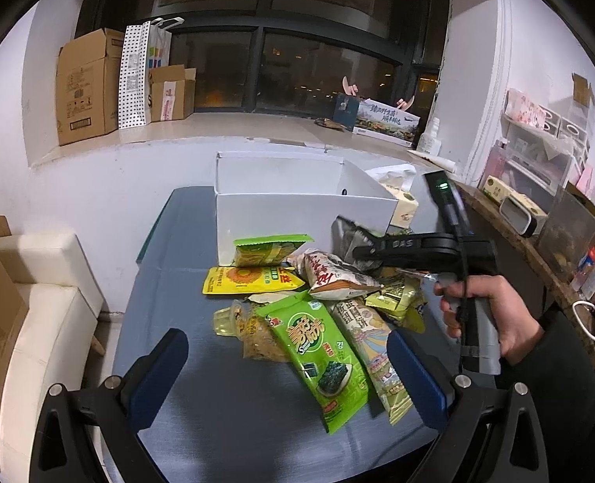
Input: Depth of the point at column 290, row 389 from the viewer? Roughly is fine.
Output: Around 9 inches.
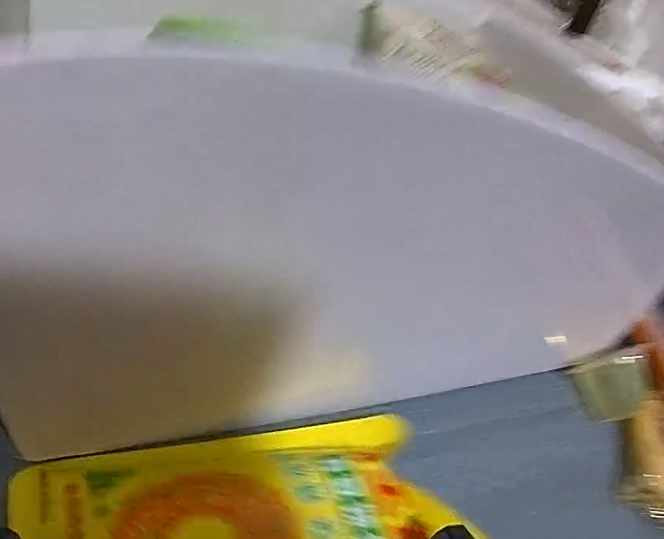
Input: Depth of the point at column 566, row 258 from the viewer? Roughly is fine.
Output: Around 5 inches.
